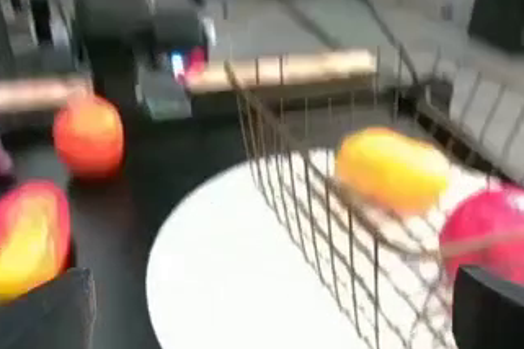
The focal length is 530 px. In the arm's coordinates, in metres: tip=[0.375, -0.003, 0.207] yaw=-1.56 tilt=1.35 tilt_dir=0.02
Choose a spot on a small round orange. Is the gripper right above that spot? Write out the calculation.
Small round orange: pixel (85, 128)
Spot straight below the gripper: below the picture
Gap right in the picture ≈ -0.156 m
Gap up in the picture ≈ 0.382 m
Picture right, in the arm's axes = (cos(yaw), sin(yaw)) = (cos(-1.56), sin(-1.56)) = (0.011, -1.000)
Picture up, in the arm's axes = (-sin(yaw), cos(yaw)) = (1.000, 0.011)
Move = gap right · picture right + gap up · picture up = -0.156 · (0.011, -1.000) + 0.382 · (1.000, 0.011) = (0.380, 0.160) m
New position = tip + move = (0.375, -0.003) + (0.380, 0.160) = (0.755, 0.157) m
Length of the move = √(0.380² + 0.160²) = 0.412 m
Lined up (within 0.02 m)? 0.412 ≥ 0.02, so no
